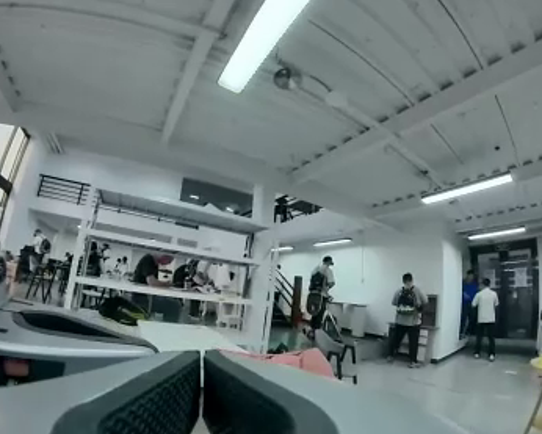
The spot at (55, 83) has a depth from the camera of 168.3 cm.
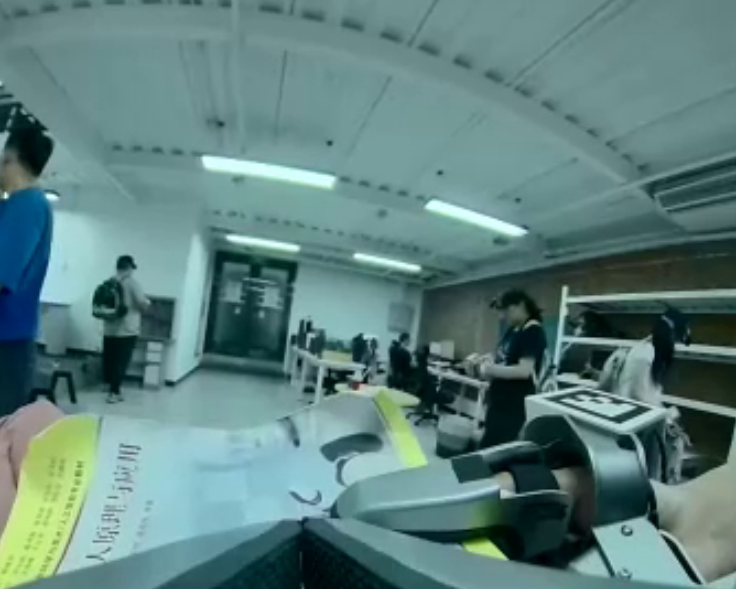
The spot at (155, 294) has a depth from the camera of 404.1 cm.
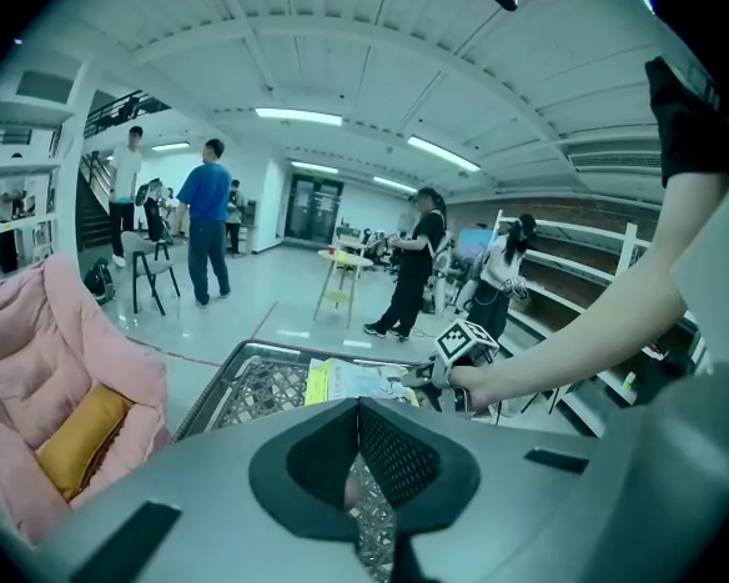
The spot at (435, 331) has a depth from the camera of 253.3 cm.
